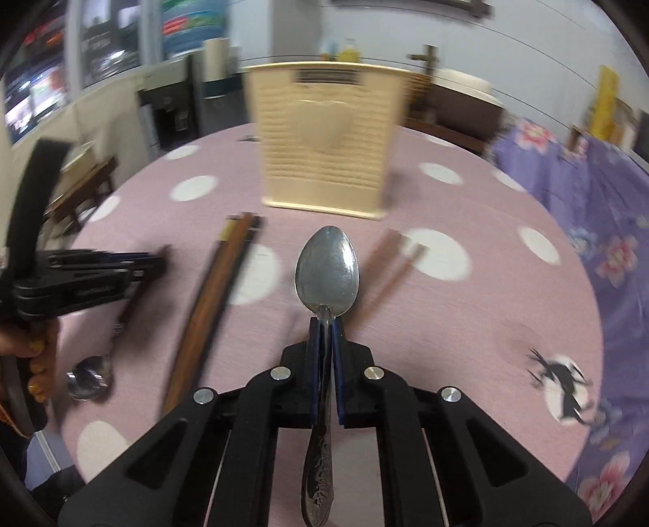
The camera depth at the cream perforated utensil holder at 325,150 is 213 millimeters.
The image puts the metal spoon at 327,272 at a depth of 134 millimeters.
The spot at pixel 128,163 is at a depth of 768 millimeters.
